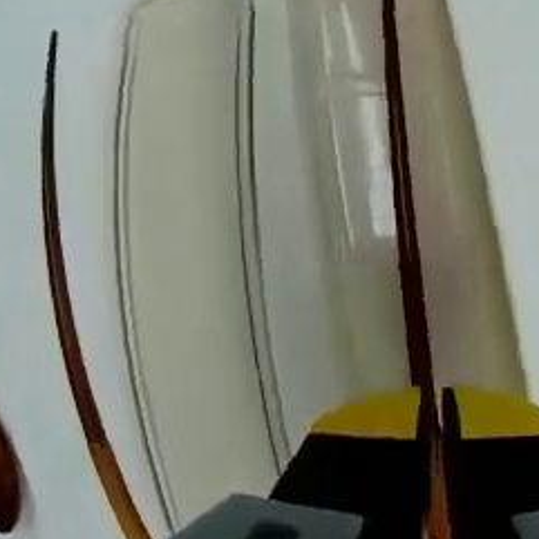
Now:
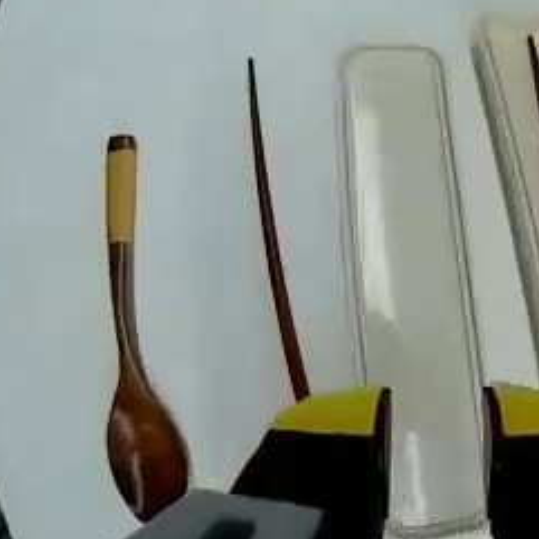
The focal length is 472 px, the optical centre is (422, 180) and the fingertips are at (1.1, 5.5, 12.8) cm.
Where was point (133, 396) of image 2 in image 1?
out of view
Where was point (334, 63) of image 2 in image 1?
[133, 16]
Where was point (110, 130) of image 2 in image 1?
out of view
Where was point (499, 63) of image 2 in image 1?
out of view
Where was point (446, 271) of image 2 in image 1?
[217, 250]
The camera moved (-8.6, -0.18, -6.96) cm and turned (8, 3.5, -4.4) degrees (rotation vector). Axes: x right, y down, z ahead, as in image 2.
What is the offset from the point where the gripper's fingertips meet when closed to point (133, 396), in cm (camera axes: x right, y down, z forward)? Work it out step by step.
In image 1: out of view, so can't triangulate
Depth ≈ 16.6 cm
Right of the camera ≈ -13.0 cm
Down from the camera ≈ 9.7 cm
Offset = (right, down, depth) − fingertips = (-13.0, 9.7, 16.6) − (1.1, 5.5, 12.8) = (-14.1, 4.2, 3.8) cm
If I closed now, would that point be between the fingertips? no
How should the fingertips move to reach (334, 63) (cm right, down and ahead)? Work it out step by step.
In image 1: (133, 16)
Lens distortion: too large to triangulate
Depth ≈ 24.5 cm
Right of the camera ≈ -4.7 cm
Down from the camera ≈ -6.3 cm
Offset = (right, down, depth) − fingertips = (-4.7, -6.3, 24.5) − (1.1, 5.5, 12.8) = (-5.8, -11.8, 11.7) cm
If I closed now, would that point be between the fingertips? no
